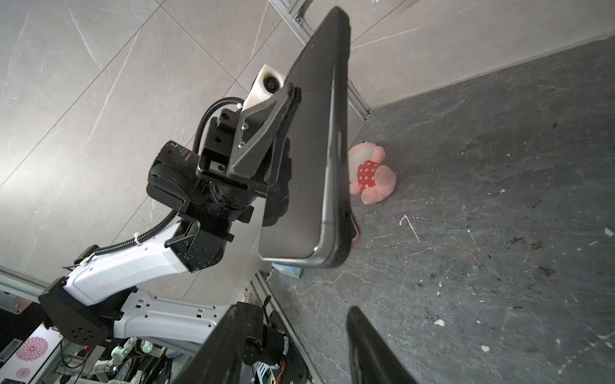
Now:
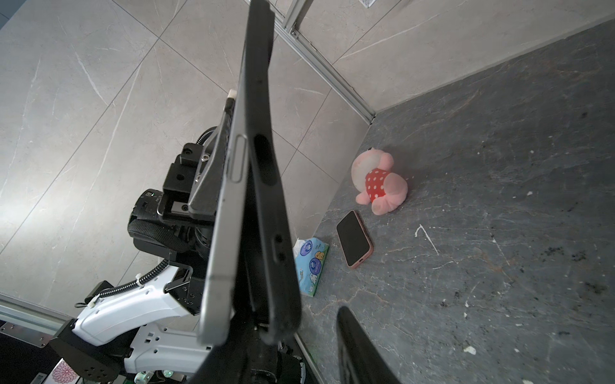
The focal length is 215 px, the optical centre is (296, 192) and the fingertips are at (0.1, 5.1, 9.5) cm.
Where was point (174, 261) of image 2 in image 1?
[183, 213]
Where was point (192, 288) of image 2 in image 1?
[196, 241]
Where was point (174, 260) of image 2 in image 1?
[184, 211]
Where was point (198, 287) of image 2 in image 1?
[203, 240]
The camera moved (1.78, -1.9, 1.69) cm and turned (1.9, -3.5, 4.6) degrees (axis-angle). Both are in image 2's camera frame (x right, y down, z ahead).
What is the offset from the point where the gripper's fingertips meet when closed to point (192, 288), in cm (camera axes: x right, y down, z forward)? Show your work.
In image 1: (196, 241)
Lens distortion: small, but non-square pixels can throw off triangulation
Depth by eye ~ 26.3 cm
Right of the camera ~ -12.6 cm
Down from the camera ~ 11.0 cm
Offset = (right, down, depth) - fingertips = (-12.6, 11.0, 26.3) - (0.1, 5.1, 9.5) = (-12.7, 5.9, 16.8) cm
Between the fingers? no
